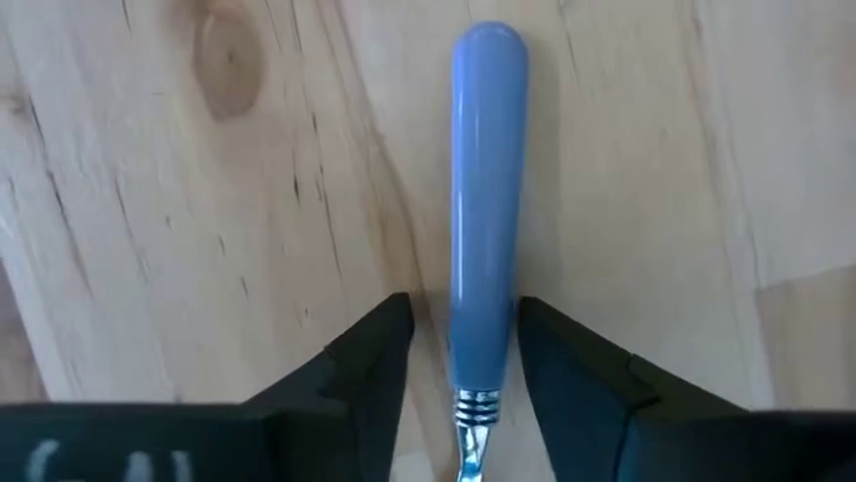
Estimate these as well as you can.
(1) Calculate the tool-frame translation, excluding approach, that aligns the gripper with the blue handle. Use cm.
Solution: Right: 0.2 centimetres and up: 3.0 centimetres
